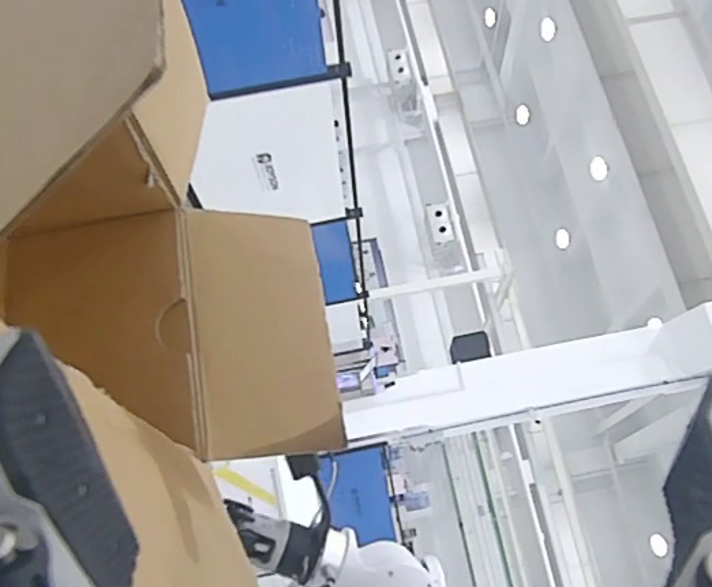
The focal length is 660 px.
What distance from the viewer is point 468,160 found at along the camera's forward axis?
23.472 feet

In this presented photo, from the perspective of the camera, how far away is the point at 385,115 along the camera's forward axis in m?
7.159

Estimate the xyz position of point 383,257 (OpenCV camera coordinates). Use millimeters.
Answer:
(310, -379, 6979)

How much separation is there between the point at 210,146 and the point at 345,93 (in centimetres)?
81.4

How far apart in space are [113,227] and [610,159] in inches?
233.22

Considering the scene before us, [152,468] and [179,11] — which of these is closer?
[152,468]

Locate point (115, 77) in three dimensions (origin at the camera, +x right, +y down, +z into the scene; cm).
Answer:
(-6.4, -5.7, 17.8)

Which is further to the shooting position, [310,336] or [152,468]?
[310,336]

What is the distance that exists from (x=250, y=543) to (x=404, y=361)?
639.1 centimetres

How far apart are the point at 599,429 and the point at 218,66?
17.739 feet

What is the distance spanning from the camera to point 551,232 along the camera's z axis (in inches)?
262.09

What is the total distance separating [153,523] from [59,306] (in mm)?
317

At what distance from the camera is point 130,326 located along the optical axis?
539mm

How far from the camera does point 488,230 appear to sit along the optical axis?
23.037 ft

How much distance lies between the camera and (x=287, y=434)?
1.709 feet

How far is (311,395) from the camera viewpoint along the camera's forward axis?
539mm

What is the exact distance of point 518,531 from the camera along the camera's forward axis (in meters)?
6.709

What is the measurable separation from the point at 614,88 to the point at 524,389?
2741 millimetres

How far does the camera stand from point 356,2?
23.370ft

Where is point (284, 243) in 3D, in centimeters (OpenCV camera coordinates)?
(-6.4, -4.5, 60.1)
